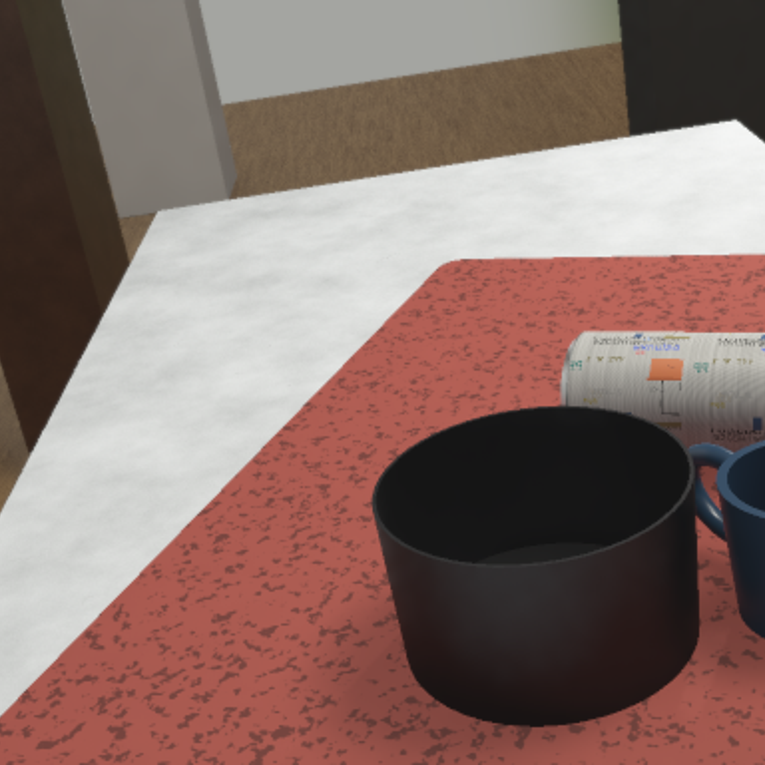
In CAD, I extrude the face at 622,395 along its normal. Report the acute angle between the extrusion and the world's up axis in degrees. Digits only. 64
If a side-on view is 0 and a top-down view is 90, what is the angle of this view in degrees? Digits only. 24
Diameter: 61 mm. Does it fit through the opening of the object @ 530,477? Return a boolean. true
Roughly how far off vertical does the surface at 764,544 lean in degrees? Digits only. 5
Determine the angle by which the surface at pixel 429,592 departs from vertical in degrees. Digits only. 2
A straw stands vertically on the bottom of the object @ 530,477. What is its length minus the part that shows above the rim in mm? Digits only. 70
